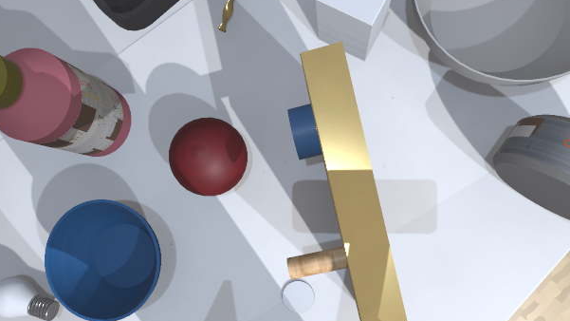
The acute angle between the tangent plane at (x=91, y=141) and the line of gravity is 0°.
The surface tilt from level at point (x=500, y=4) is 0°.
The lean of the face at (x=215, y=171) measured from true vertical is 53°.
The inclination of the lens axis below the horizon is 81°.
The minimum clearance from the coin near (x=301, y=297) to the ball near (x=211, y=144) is 0.085 meters.
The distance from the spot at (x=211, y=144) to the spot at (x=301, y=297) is 0.134 meters.
